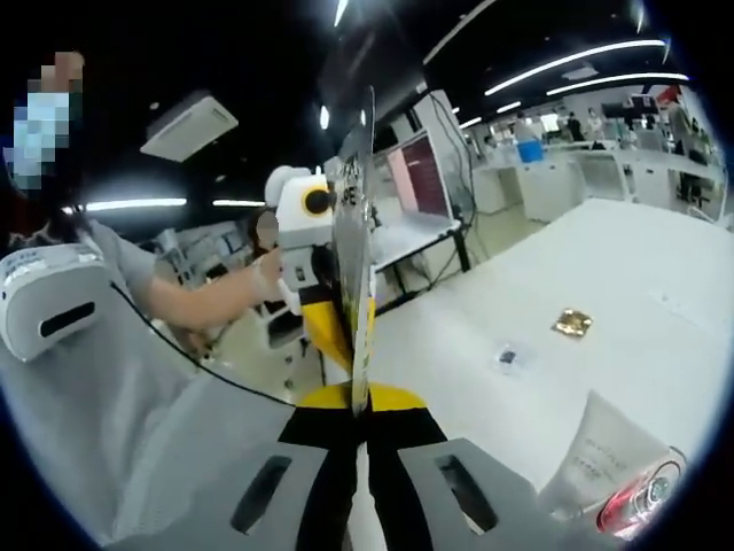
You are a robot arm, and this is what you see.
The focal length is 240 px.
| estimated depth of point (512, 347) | 1 ft |
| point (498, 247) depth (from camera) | 7 ft |
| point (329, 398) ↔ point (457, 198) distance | 14 ft |
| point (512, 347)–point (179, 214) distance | 16 ft |
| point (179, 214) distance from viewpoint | 11 ft |
